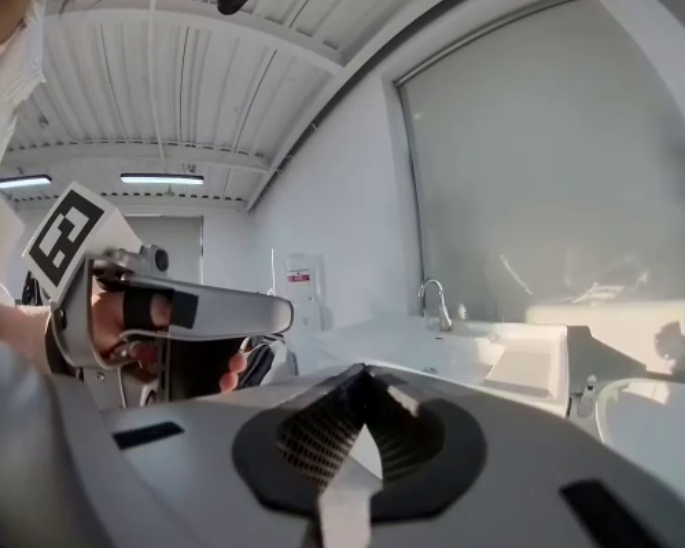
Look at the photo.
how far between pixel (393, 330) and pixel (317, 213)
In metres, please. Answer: 1.26
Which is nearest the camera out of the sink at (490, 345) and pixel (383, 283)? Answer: sink at (490, 345)
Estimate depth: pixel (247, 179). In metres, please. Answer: 3.15
